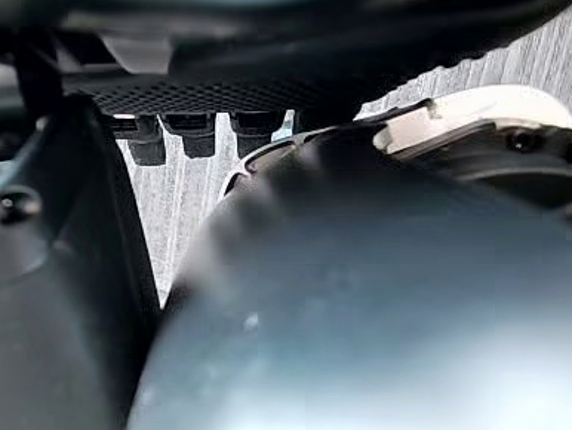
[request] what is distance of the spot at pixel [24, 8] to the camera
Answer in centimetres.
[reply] 4.9 cm
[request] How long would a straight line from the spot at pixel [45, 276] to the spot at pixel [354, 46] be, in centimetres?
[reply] 5.3 cm
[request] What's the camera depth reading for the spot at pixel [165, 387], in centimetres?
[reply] 6.2 cm
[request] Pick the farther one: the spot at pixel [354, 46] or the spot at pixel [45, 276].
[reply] the spot at pixel [354, 46]
